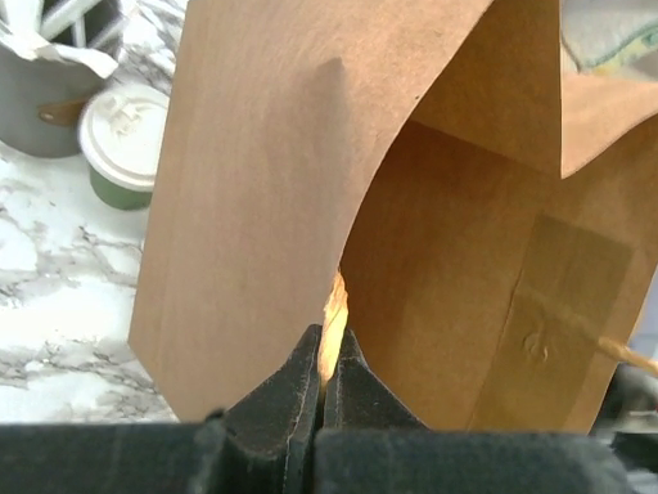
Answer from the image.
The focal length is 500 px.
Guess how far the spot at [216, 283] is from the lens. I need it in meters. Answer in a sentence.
From the viewpoint of this photo, the spot at [216, 283] is 0.192 meters away.
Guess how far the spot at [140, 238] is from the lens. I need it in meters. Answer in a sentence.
From the viewpoint of this photo, the spot at [140, 238] is 0.509 meters away.
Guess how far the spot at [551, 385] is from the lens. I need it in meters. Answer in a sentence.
From the viewpoint of this photo, the spot at [551, 385] is 0.209 meters away.
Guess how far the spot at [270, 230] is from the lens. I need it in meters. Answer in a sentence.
From the viewpoint of this photo, the spot at [270, 230] is 0.157 meters away.
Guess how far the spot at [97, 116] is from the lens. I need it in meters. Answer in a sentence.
From the viewpoint of this photo, the spot at [97, 116] is 0.401 meters away.
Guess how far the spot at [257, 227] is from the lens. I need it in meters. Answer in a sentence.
From the viewpoint of this photo, the spot at [257, 227] is 0.165 meters away.
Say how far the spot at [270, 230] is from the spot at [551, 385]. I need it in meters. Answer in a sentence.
Between the spot at [270, 230] and the spot at [551, 385], the distance is 0.141 meters.
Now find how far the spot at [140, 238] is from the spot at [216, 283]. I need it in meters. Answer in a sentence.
The actual distance between the spot at [216, 283] and the spot at [140, 238] is close to 0.349 meters.
